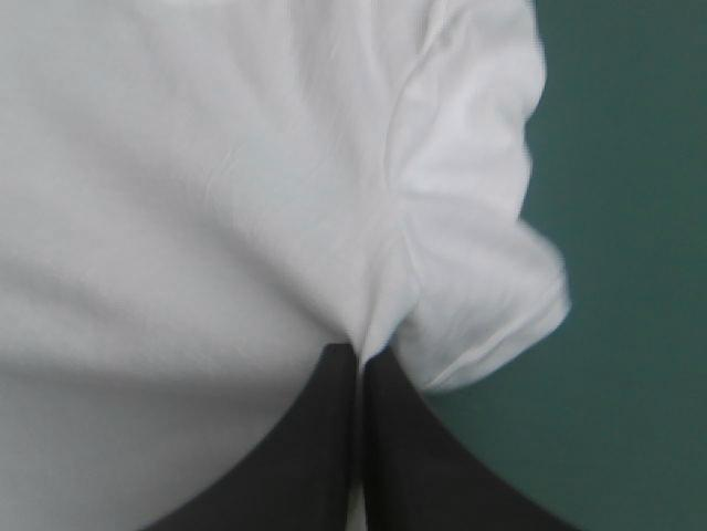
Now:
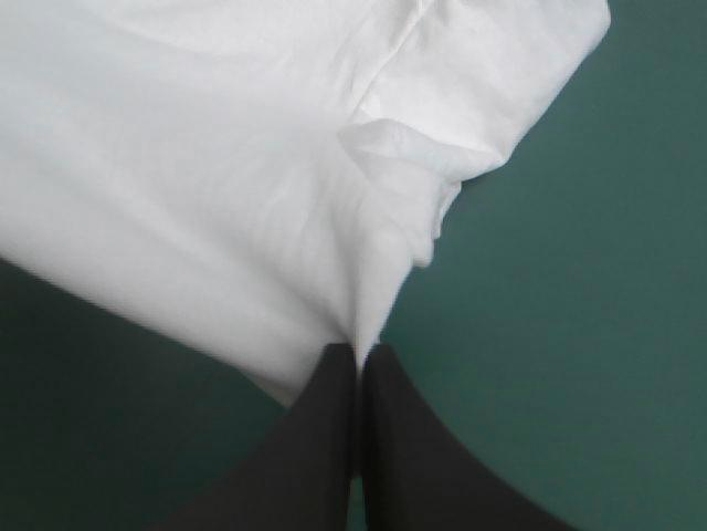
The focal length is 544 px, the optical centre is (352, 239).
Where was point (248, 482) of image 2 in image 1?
on the gripper
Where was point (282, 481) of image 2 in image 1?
on the gripper
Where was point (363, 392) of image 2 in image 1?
on the gripper
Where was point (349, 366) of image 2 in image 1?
on the gripper
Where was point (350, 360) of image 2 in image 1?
on the gripper
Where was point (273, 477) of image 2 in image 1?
on the gripper
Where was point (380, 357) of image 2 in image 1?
on the gripper
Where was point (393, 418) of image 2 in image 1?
on the gripper
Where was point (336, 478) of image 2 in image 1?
on the gripper
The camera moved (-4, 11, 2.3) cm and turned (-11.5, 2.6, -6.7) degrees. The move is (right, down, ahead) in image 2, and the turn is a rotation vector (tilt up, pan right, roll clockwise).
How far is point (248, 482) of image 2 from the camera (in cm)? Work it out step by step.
Same point in image 1: it moves with the camera, so can't triangulate
Estimated depth ≈ 6.9 cm
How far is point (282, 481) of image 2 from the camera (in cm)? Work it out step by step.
Same point in image 1: it moves with the camera, so can't triangulate
Estimated depth ≈ 6.9 cm
